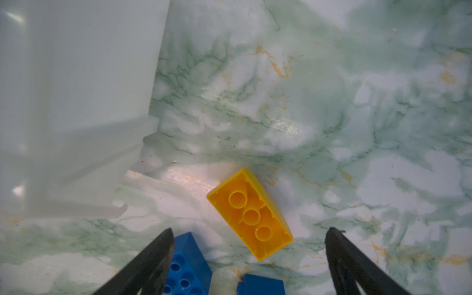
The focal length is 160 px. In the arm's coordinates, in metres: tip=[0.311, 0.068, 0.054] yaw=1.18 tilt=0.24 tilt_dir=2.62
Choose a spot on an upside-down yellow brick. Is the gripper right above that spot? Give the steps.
Upside-down yellow brick: at (249, 214)
Where the gripper would land: (245, 210)
Gap right in the image ≈ 0.002 m
Gap up in the image ≈ -0.006 m
Image right, in the arm's axes = (cos(yaw), sin(yaw)) = (cos(1.18), sin(1.18)) = (0.381, 0.925)
Image up, in the arm's axes = (-sin(yaw), cos(yaw)) = (-0.925, 0.381)
Move = gap right × image right + gap up × image up = 0.002 × (0.381, 0.925) + (-0.006) × (-0.925, 0.381) = (0.006, 0.000) m
Target = tip + move = (0.311, 0.068) + (0.006, 0.000) = (0.317, 0.068) m
Length of the move = √(0.006² + 0.000²) = 0.006 m
Lined up (within 0.02 m)? 0.006 < 0.02, so yes
